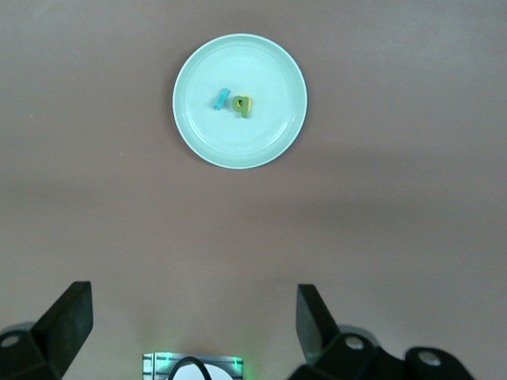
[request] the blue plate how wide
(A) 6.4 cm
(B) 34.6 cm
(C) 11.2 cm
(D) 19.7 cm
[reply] (D)
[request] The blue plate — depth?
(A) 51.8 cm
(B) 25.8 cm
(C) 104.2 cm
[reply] (A)
